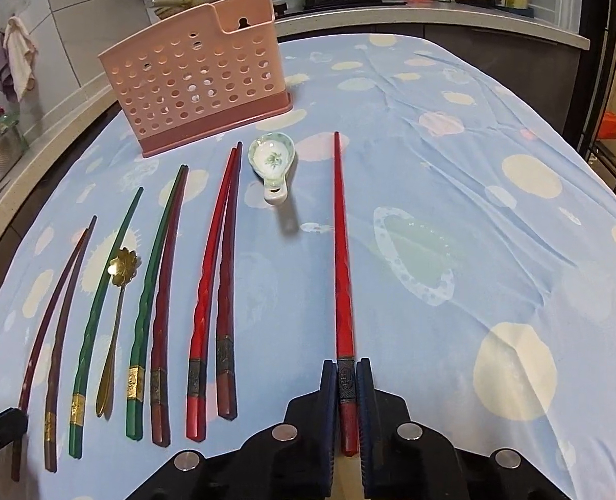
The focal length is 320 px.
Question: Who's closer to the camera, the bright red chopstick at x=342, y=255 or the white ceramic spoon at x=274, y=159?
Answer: The bright red chopstick.

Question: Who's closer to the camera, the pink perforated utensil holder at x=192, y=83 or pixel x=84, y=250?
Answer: Pixel x=84, y=250.

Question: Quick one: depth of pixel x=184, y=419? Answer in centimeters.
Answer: About 12.6 cm.

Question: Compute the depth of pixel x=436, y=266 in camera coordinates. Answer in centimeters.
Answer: About 15.4 cm.

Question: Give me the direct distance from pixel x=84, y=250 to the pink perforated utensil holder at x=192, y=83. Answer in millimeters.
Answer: About 190 mm.

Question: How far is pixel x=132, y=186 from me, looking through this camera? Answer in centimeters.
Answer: About 28.8 cm.

